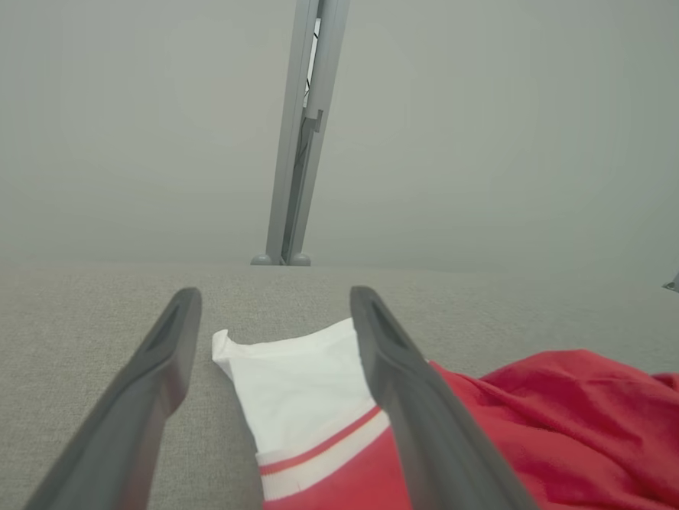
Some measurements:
Input: is the point at [99, 1] further away than 0.31 metres from cam
Return a boolean.
Output: true
Input: Does the point at [111, 302] fall at a range of less than 0.6 metres from the camera? Return a boolean.
Output: true
Input: Let me know the depth of the point at [544, 6]. Report lengths in metres.
Output: 0.643
Input: the point at [131, 509] or the point at [480, 278] nearer to camera
Output: point at [131, 509]
